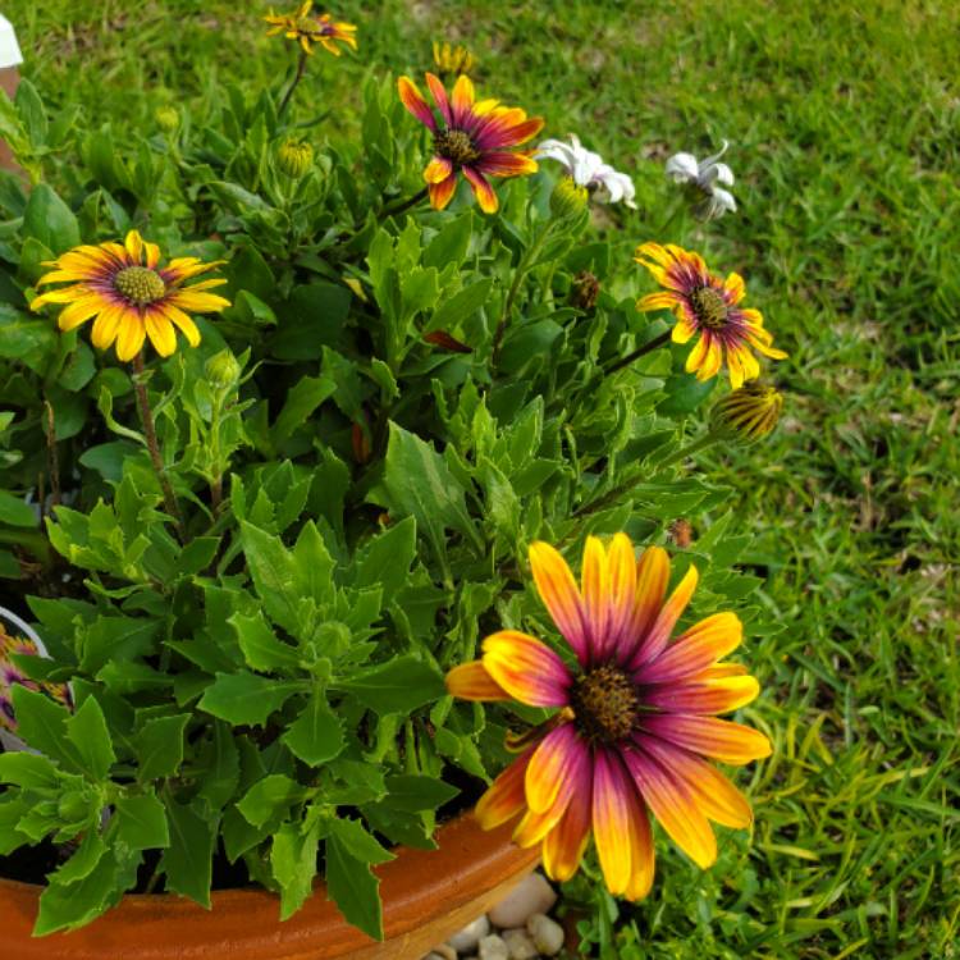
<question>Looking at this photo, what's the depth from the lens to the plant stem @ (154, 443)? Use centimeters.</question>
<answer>roughly 41.2 cm</answer>
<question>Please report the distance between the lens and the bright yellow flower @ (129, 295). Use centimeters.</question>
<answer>roughly 40.2 cm</answer>
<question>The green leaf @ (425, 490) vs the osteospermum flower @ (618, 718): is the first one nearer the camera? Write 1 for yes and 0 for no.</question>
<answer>0</answer>
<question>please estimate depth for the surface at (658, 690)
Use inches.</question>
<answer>roughly 14.0 in</answer>
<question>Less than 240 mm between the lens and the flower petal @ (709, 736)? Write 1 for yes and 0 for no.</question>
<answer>0</answer>
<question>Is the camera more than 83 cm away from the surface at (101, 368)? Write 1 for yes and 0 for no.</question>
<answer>0</answer>
